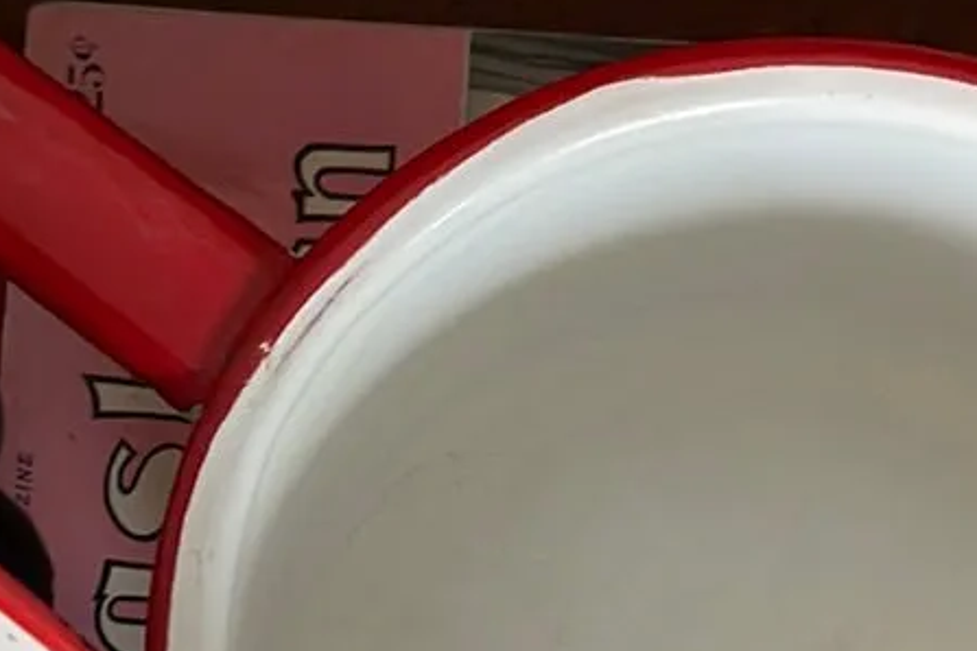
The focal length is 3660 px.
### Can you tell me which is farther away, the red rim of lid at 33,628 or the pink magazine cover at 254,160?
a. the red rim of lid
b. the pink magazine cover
b

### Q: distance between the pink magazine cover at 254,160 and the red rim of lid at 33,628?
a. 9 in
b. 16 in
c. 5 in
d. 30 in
a

